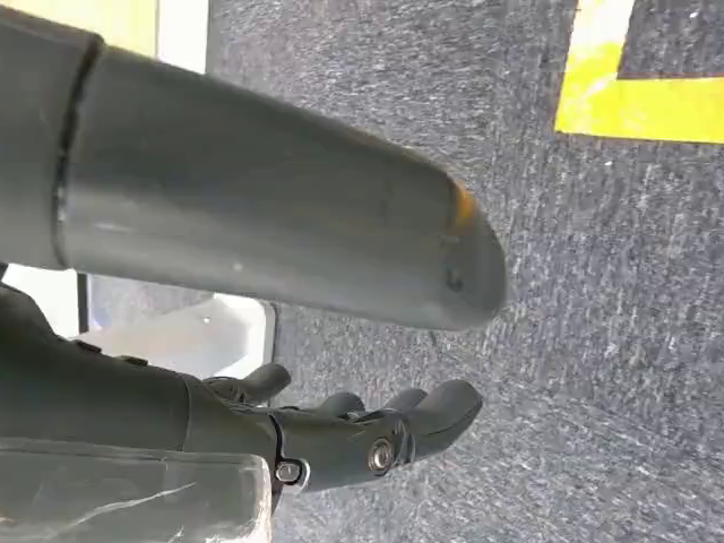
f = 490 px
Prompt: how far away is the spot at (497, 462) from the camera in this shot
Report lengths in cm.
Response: Somewhere near 71.5 centimetres.

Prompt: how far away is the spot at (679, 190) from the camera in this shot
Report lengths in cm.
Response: Somewhere near 50.6 centimetres.

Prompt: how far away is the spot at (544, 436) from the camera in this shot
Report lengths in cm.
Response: Somewhere near 65.2 centimetres.

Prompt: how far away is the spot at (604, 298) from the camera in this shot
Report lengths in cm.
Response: Somewhere near 57.4 centimetres.

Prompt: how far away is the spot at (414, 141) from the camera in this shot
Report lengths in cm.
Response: Somewhere near 77.1 centimetres.

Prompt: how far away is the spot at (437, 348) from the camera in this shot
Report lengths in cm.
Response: Somewhere near 77.9 centimetres.

